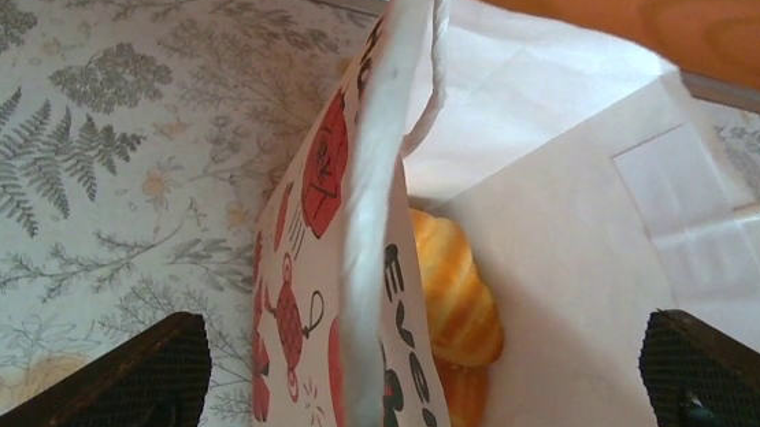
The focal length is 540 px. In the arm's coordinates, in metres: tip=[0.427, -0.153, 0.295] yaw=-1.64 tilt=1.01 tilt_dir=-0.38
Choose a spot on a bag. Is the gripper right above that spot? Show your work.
Bag: pixel (594, 192)
Spot straight below the gripper: (225, 403)
Offset right in the image ≈ 0.129 m
Offset up in the image ≈ 0.084 m
Image right, in the arm's axes = (cos(yaw), sin(yaw)) = (cos(-1.64), sin(-1.64)) = (-0.069, -0.998)
Image up, in the arm's axes = (-sin(yaw), cos(yaw)) = (0.998, -0.069)
Move = offset right × image right + offset up × image up = 0.129 × (-0.069, -0.998) + 0.084 × (0.998, -0.069) = (0.075, -0.135) m
New position = tip + move = (0.427, -0.153) + (0.075, -0.135) = (0.502, -0.288) m
Length of the move = √(0.075² + (-0.135)²) = 0.154 m
Lined up (within 0.02 m)? 0.154 ≥ 0.02, so no
